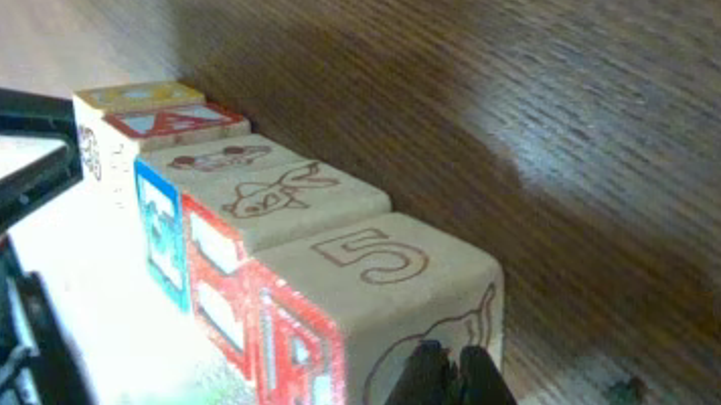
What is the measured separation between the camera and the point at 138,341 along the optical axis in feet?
1.116

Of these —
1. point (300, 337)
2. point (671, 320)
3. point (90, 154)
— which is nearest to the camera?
point (671, 320)

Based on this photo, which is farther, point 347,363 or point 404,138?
point 404,138

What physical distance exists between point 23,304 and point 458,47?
590 mm

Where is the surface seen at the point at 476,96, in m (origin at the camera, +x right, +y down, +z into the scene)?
(0.018, -0.017, 0.101)

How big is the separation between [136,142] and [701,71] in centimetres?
12.6

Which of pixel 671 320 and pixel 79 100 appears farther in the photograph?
pixel 79 100

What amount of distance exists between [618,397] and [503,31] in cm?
5.4

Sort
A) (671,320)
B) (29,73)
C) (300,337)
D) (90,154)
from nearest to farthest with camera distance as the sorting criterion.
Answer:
1. (671,320)
2. (300,337)
3. (90,154)
4. (29,73)

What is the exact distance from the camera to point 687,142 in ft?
0.237

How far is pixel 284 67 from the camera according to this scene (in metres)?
0.153

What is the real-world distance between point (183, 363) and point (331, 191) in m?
0.175

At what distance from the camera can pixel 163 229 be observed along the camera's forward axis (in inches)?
5.84

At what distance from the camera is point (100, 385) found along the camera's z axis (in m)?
0.466

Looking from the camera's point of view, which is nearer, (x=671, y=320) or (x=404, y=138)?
(x=671, y=320)

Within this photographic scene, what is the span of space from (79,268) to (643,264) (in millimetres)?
414

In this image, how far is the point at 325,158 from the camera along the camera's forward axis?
0.481 feet

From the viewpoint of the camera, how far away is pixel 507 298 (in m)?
0.106

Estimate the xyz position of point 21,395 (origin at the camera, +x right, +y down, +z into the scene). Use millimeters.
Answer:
(-249, 141, 540)

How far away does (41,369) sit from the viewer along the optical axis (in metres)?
0.543

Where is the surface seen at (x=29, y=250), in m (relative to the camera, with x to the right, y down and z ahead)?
(-0.297, 0.041, 0.646)

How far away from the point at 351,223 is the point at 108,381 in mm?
360

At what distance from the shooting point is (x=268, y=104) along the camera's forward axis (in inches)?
6.47
